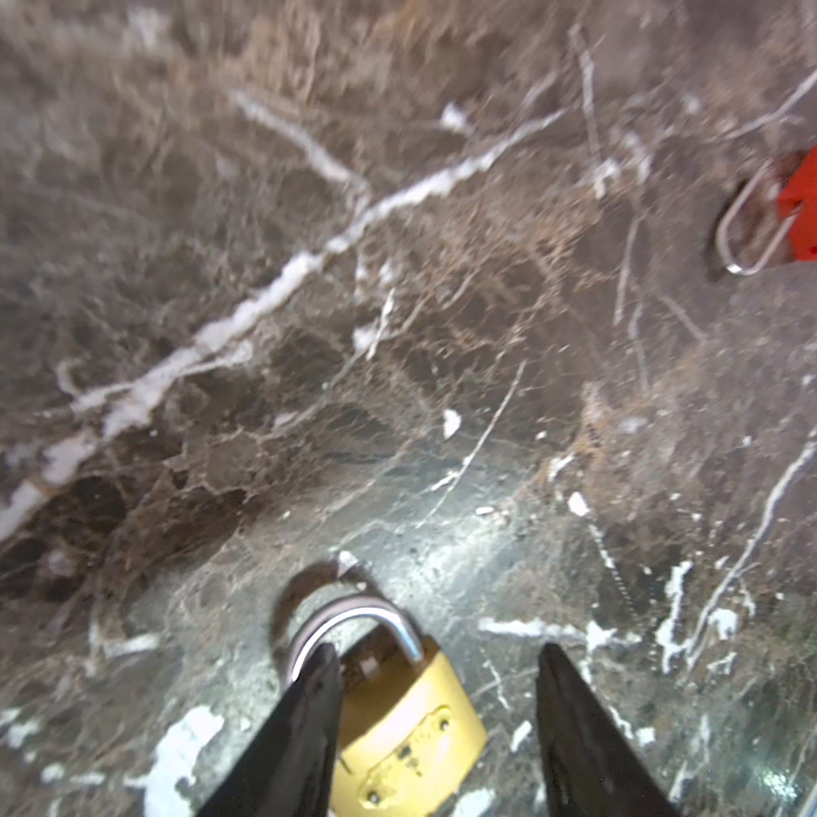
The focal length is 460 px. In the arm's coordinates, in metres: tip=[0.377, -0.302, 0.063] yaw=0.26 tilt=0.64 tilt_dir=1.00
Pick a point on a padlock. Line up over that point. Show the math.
Padlock: at (414, 736)
Spot straight below the gripper: (362, 594)
Error right in the image ≈ 0.014 m
Error up in the image ≈ -0.041 m
Image right, in the arm's axes = (cos(yaw), sin(yaw)) = (cos(0.26), sin(0.26)) = (0.966, 0.257)
Image up, in the arm's axes = (-sin(yaw), cos(yaw)) = (-0.257, 0.966)
Move = error right · image right + error up · image up = 0.014 · (0.966, 0.257) + (-0.041) · (-0.257, 0.966) = (0.024, -0.036) m
Goal = tip + move = (0.377, -0.302) + (0.024, -0.036) = (0.401, -0.338) m
Distance to move = √(0.024² + (-0.036)²) = 0.043 m
Lined up before the move (within 0.02 m)? 0.043 ≥ 0.02, so no
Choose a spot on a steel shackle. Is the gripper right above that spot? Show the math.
Steel shackle: at (359, 605)
Spot straight below the gripper: (362, 594)
Error right in the image ≈ -0.001 m
Error up in the image ≈ -0.003 m
Image right, in the arm's axes = (cos(yaw), sin(yaw)) = (cos(0.26), sin(0.26)) = (0.966, 0.257)
Image up, in the arm's axes = (-sin(yaw), cos(yaw)) = (-0.257, 0.966)
Move = error right · image right + error up · image up = -0.001 · (0.966, 0.257) + (-0.003) · (-0.257, 0.966) = (0.000, -0.003) m
Goal = tip + move = (0.377, -0.302) + (0.000, -0.003) = (0.377, -0.305) m
Distance to move = √(0.000² + (-0.003)²) = 0.003 m
Lined up (within 0.02 m)? 0.003 < 0.02, so yes
